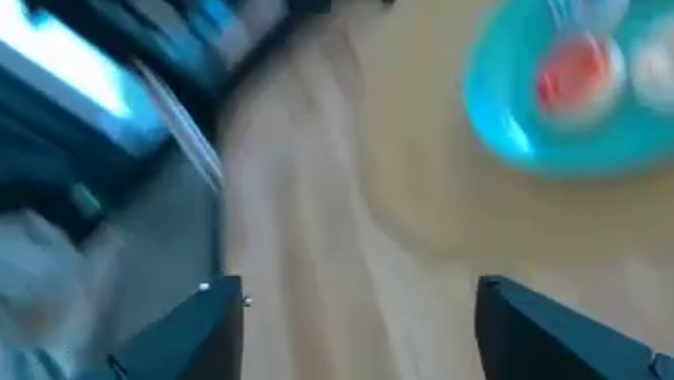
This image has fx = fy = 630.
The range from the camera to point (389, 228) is 0.423 m.
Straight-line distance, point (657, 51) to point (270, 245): 0.317 m.
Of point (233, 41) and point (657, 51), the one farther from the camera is point (233, 41).
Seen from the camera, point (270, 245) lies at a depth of 0.518 m.
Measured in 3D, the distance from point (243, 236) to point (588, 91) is 0.327 m.
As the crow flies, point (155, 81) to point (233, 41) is 0.113 m.
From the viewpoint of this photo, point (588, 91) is 0.331 m away.
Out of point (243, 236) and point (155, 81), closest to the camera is point (243, 236).
